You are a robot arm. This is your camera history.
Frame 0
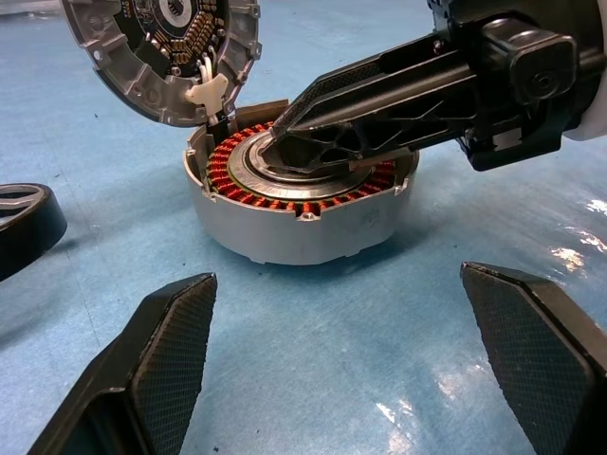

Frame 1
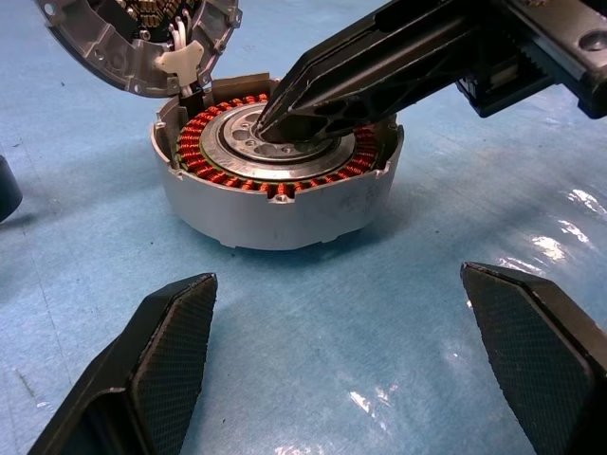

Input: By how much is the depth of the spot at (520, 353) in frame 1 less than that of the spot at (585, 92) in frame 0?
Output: 3.5 centimeters
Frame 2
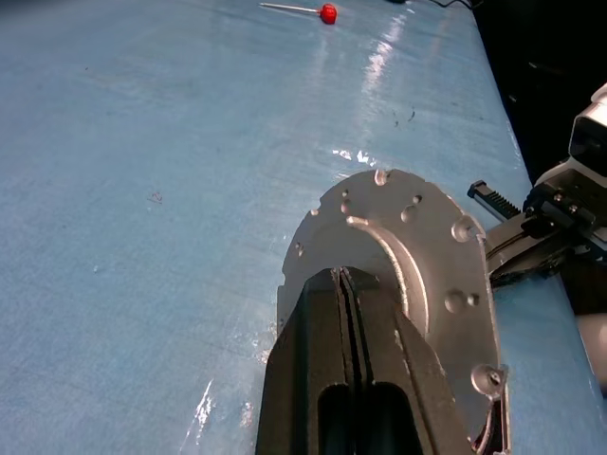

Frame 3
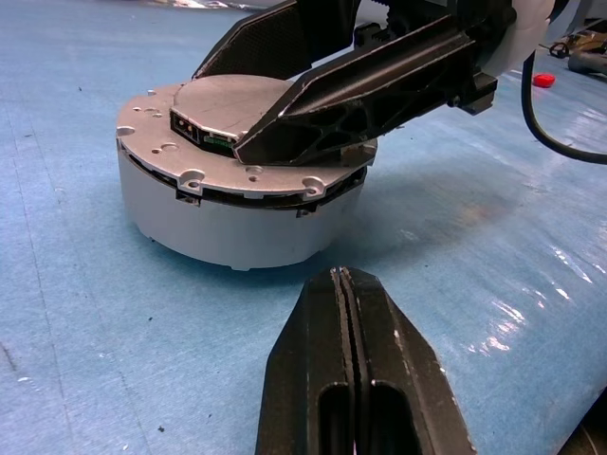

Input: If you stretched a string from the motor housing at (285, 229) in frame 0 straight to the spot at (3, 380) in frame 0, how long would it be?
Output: 10.5 centimeters
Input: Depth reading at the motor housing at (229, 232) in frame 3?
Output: 12.0 centimeters
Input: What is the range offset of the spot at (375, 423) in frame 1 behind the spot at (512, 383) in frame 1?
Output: 2.2 centimeters
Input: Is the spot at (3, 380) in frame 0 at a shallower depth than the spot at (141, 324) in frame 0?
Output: no
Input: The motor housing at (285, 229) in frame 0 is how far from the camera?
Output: 12.4 centimeters
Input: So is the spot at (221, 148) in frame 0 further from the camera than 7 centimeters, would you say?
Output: yes
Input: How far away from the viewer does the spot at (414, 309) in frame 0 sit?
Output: 14.0 centimeters
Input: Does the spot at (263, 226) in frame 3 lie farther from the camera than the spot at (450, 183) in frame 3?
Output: no
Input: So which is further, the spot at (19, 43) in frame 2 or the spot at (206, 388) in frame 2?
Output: the spot at (19, 43) in frame 2
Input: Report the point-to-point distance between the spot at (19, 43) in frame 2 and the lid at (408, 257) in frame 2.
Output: 40.9 centimeters
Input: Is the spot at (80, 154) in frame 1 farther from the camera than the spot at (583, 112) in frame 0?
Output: yes
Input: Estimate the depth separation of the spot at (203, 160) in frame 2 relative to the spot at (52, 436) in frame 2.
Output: 12.3 centimeters
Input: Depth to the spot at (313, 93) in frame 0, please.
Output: 13.3 centimeters
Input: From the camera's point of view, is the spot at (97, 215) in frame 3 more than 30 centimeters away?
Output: no
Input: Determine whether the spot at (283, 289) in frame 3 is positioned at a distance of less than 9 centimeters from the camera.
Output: no
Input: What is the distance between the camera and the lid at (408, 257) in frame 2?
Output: 10.1 centimeters
